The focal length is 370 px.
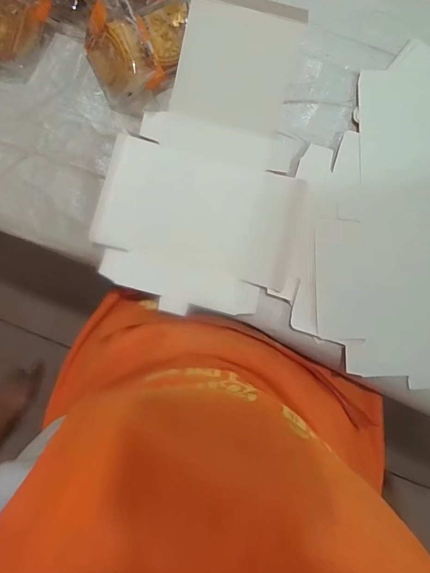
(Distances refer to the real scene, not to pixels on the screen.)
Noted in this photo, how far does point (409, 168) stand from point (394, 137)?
0.04 metres

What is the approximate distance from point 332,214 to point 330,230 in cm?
1.9

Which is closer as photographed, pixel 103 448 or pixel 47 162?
pixel 103 448

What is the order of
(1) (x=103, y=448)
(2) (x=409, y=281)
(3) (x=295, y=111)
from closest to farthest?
1. (1) (x=103, y=448)
2. (3) (x=295, y=111)
3. (2) (x=409, y=281)

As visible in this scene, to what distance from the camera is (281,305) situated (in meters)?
0.44

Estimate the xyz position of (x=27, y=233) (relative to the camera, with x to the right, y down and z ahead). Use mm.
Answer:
(-222, -67, 432)

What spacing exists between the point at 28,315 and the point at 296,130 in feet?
3.04

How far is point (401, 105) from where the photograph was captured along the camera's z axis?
399mm

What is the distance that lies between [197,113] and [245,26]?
0.11 meters

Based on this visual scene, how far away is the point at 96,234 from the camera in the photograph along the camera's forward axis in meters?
0.41

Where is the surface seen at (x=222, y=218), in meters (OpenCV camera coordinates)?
(0.009, -0.086, 0.437)

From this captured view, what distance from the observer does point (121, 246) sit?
428 mm

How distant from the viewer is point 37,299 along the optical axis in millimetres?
1043

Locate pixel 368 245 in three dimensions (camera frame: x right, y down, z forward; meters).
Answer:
(0.176, -0.053, 0.437)

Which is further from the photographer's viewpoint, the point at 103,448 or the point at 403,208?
the point at 403,208

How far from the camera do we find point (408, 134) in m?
0.41

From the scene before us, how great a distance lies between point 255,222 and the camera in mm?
432

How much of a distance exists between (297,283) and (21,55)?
1.358 ft

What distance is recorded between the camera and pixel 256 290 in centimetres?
43.6

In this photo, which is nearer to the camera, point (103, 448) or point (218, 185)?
point (103, 448)

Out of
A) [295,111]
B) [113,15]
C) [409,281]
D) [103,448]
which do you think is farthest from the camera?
[409,281]

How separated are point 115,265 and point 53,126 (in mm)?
182

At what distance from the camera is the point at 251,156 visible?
0.42 meters
